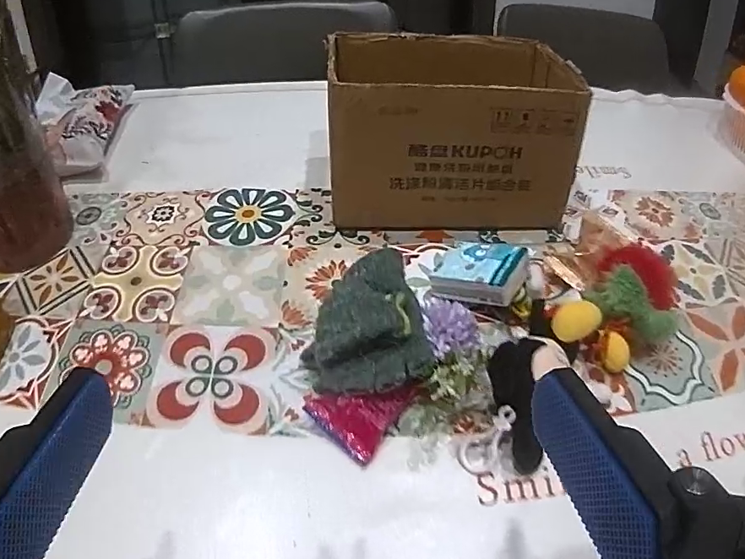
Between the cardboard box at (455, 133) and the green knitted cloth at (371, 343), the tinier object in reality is the green knitted cloth.
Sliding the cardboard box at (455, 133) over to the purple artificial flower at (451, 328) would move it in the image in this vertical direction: down.
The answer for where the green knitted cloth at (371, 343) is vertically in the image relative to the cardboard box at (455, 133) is down.
